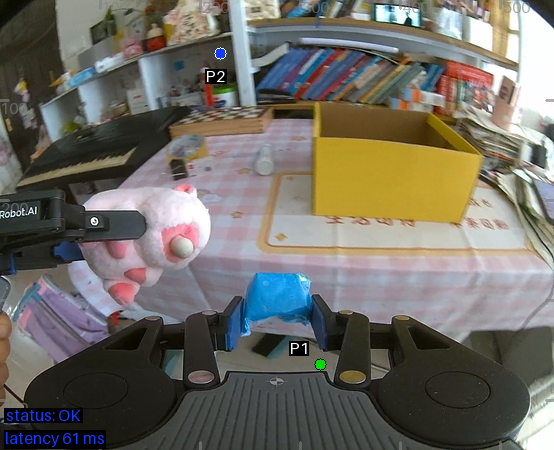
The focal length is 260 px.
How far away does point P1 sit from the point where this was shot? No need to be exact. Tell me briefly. About 904 mm.
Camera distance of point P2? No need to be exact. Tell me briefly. About 857 mm from the camera.
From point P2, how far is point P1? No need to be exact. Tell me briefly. It's about 1324 mm.
